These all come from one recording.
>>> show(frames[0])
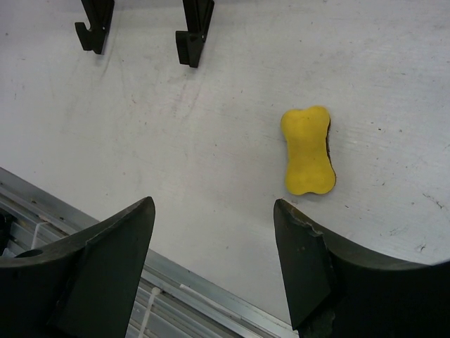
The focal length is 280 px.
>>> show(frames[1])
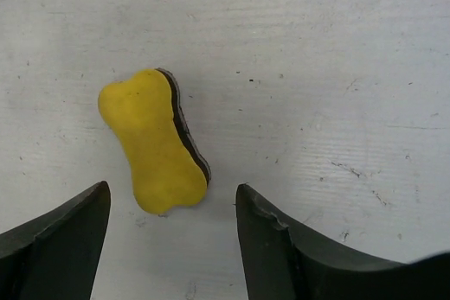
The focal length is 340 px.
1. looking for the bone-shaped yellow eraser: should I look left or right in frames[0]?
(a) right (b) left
(a) right
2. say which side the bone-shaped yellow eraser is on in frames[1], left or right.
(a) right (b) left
(b) left
